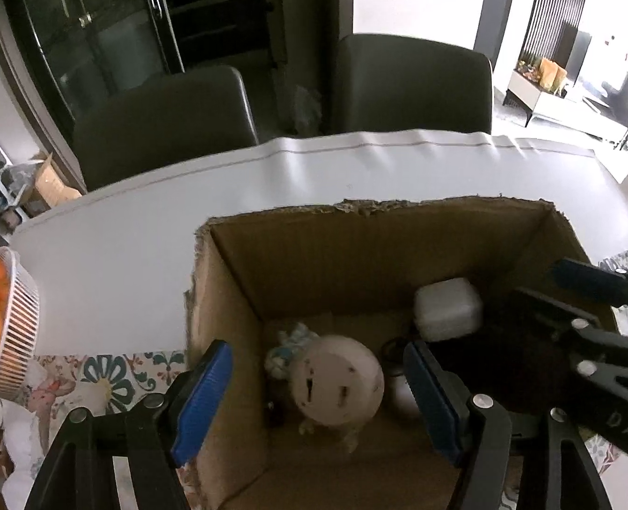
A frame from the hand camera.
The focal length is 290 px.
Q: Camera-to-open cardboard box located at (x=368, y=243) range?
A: 16.7cm
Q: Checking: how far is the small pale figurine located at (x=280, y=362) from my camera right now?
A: 21.7cm
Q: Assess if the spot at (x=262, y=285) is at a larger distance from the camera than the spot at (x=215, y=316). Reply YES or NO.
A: YES
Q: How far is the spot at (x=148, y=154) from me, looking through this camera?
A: 42.2cm
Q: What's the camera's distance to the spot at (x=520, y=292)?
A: 11.2cm
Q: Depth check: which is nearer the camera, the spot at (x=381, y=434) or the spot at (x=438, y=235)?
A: The spot at (x=438, y=235)
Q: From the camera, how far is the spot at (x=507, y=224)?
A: 15.9cm
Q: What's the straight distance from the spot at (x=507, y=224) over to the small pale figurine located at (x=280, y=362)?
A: 19.7cm
